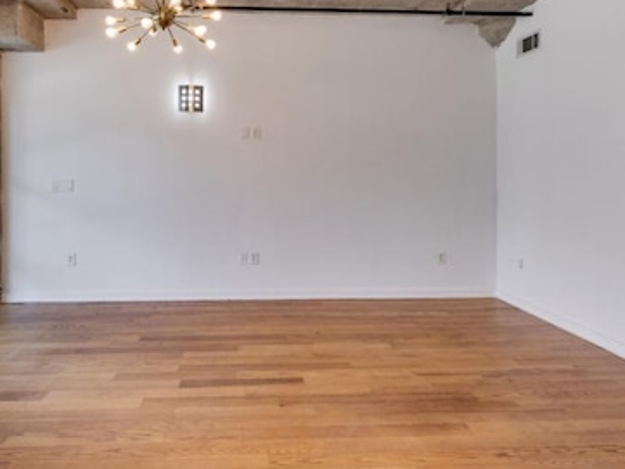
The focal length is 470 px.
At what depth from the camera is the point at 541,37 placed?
4543mm

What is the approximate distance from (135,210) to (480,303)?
3785mm

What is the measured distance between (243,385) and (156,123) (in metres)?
2.99

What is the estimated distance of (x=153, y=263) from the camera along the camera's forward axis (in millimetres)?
5030

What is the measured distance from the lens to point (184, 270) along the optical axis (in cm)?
509

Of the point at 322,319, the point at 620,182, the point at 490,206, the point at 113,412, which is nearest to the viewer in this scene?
the point at 113,412

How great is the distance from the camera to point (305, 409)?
9.49 ft

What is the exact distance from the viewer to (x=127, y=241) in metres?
4.96

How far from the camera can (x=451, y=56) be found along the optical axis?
5.21 meters

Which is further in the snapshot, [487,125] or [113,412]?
[487,125]

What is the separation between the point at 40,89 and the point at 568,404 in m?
5.29

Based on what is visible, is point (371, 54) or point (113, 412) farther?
point (371, 54)

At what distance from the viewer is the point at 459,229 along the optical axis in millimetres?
5448

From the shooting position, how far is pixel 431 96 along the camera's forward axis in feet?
17.2

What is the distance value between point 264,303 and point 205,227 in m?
1.02

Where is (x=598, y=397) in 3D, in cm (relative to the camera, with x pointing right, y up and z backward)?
(173, -97, -321)

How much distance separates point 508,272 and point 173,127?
3914 mm

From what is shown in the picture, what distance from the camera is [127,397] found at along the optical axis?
295 centimetres

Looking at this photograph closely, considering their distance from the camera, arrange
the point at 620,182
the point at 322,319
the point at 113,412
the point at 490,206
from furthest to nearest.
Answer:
the point at 490,206 → the point at 322,319 → the point at 620,182 → the point at 113,412

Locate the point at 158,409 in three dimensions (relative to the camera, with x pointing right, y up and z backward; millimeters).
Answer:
(-909, -999, -2818)

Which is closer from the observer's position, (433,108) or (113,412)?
(113,412)

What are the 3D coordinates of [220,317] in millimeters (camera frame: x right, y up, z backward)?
(-899, -771, -4592)

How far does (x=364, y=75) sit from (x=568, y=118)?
200 cm
